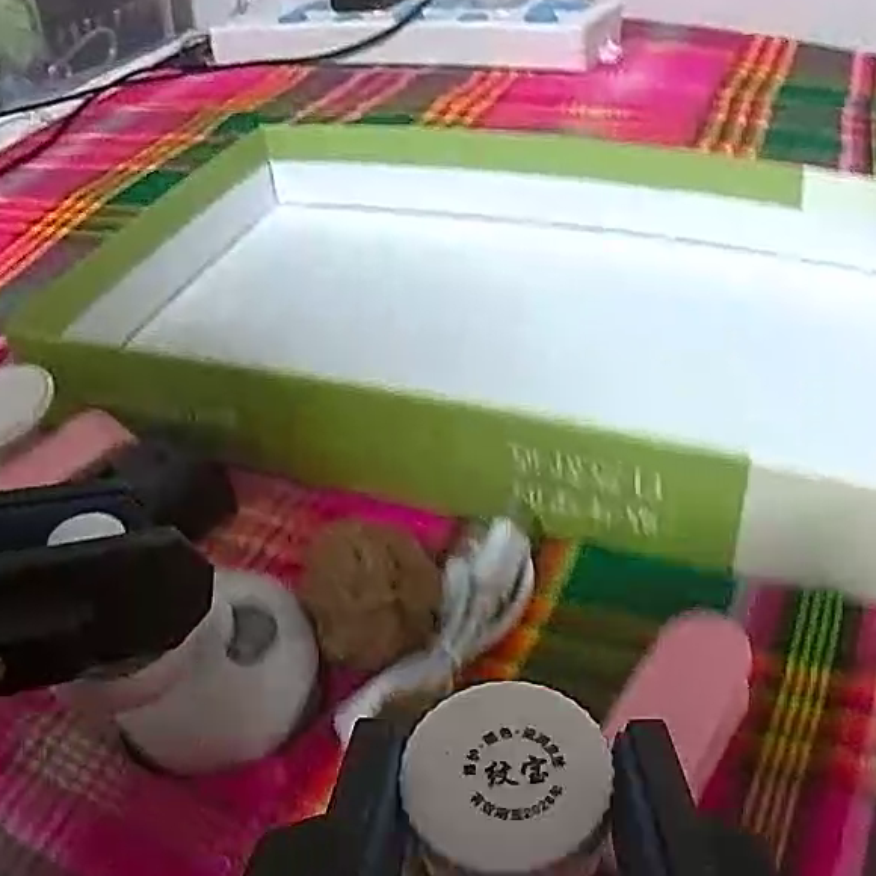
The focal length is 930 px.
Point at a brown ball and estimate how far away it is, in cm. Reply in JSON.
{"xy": [367, 589], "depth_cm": 17.8}
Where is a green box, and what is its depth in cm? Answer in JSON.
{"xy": [325, 201], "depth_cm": 34.4}
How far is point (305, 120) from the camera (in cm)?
43.5
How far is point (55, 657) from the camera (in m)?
0.110
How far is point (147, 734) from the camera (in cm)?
17.0
